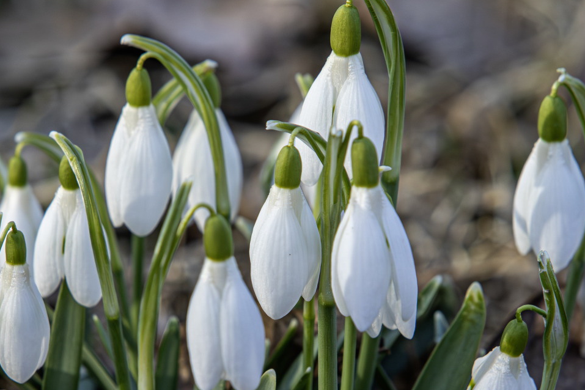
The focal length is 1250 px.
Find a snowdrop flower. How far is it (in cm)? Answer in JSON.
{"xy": [373, 254], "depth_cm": 20.8}
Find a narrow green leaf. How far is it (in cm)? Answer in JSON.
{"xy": [437, 387], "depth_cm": 25.3}
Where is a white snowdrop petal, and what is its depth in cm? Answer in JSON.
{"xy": [206, 326], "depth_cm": 20.9}
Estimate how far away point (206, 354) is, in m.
0.211
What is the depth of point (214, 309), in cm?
20.9
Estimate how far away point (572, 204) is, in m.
0.237
